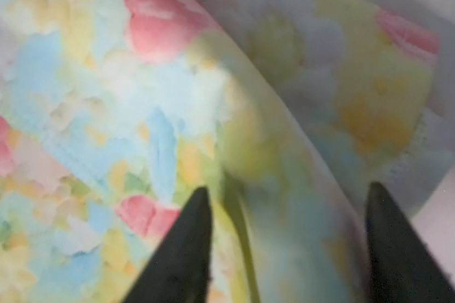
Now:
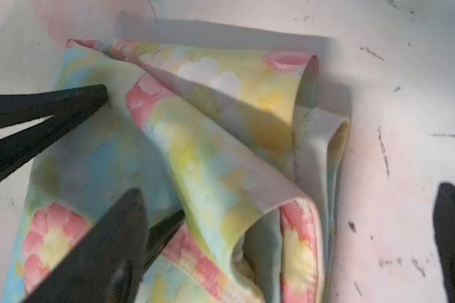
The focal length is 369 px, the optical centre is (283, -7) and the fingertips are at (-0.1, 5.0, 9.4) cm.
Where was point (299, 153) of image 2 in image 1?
[404, 158]
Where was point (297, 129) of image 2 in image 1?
[414, 133]
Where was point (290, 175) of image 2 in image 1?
[378, 179]
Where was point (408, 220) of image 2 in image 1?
out of view
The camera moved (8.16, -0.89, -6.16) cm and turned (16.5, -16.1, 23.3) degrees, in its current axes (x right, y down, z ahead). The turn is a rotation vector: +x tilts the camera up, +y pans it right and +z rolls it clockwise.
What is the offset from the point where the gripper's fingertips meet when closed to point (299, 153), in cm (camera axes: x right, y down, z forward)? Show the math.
Match in image 1: (404, 158)
Lens distortion: small
Corrected for the turn = (404, 158) rotated by (-16.5, 16.1, -23.3) degrees = (684, 239)
Disparity in x = 684 − 299 = 385 px
Pixels from centre = 684 − 283 = 401 px
Depth = (focal length × move right − pixels from centre × move ahead) ÷ disparity = (369 × 8.16 − 401 × (-6.16)) ÷ 385 = (3011.04 − (-2470.16)) ÷ 385 = 5481.2 ÷ 385 = 14.2 cm
Right of the camera ≈ 0.6 cm
Down from the camera ≈ 5.7 cm
From the fingertips = (right, down, depth) − fingertips = (0.6, 5.7, 14.2) − (-0.1, 5.0, 9.4) = (0.7, 0.7, 4.8) cm
Would closing now pinch that exact spot? no
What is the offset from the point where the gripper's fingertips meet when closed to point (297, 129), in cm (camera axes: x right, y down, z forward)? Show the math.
Match in image 1: (414, 133)
Lens distortion: small
Corrected for the turn = (414, 133) rotated by (-16.5, 16.1, -23.3) degrees = (675, 197)
Disparity in x = 675 − 297 = 378 px
Pixels from centre = 675 − 283 = 392 px
Depth = (focal length × move right − pixels from centre × move ahead) ÷ disparity = (369 × 8.16 − 392 × (-6.16)) ÷ 378 = (3011.04 − (-2414.72)) ÷ 378 = 5425.76 ÷ 378 = 14.4 cm
Right of the camera ≈ 0.5 cm
Down from the camera ≈ 4.9 cm
From the fingertips = (right, down, depth) − fingertips = (0.5, 4.9, 14.4) − (-0.1, 5.0, 9.4) = (0.6, -0.1, 5.0) cm
Would closing now pinch that exact spot? no
